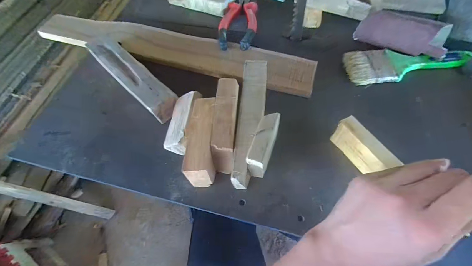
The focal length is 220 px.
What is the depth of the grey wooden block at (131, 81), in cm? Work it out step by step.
Opposite edges: (91, 41), (171, 117)
Actual span ≈ 16.9 cm
Span in the image = sqrt((171 - 91)^2 + (117 - 41)^2) = 110 px
Depth = focal length * actual span / span in the image = 220 * 16.9 / 110 = 33.8 cm
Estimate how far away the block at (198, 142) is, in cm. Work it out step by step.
Opposite edges: (198, 98), (198, 187)
Actual span ≈ 10.8 cm
Span in the image = 187 - 98 = 89 px
Depth = focal length * actual span / span in the image = 220 * 10.8 / 89 = 26.7 cm
